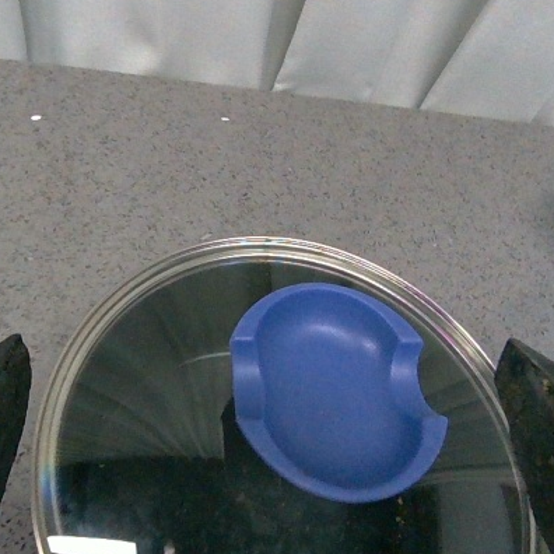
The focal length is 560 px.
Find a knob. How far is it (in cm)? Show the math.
Position in the image: (332, 395)
Edge pixels: (298, 285), (369, 501)
Size in the image = sqrt((369 - 298)^2 + (501 - 285)^2) = 227 px
Real size ≈ 5.8 cm
Distance = focal length * real size / size in the image = 560 * 5.8 / 227 = 14.3 cm
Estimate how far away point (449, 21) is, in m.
0.408
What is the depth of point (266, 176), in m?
0.388
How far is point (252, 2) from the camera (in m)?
0.387
